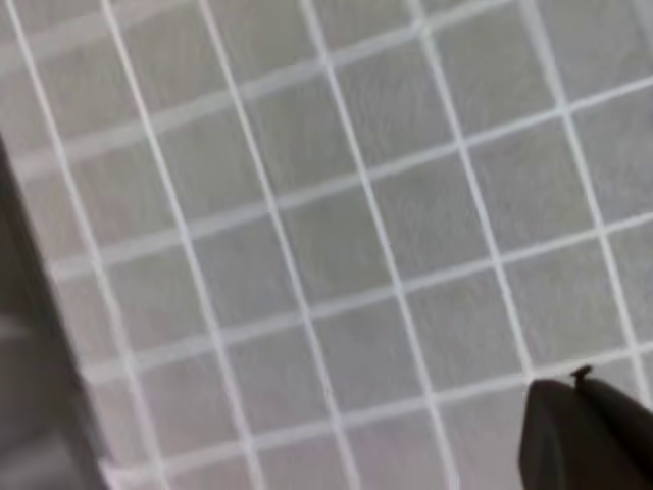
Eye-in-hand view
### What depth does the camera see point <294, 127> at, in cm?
25.5 cm

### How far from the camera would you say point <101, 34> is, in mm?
265 mm

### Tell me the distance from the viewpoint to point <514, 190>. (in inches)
9.6 in

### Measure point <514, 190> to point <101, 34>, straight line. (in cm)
18.3 cm

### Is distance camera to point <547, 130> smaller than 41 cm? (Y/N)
Y

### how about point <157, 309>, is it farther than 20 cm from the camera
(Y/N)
Y

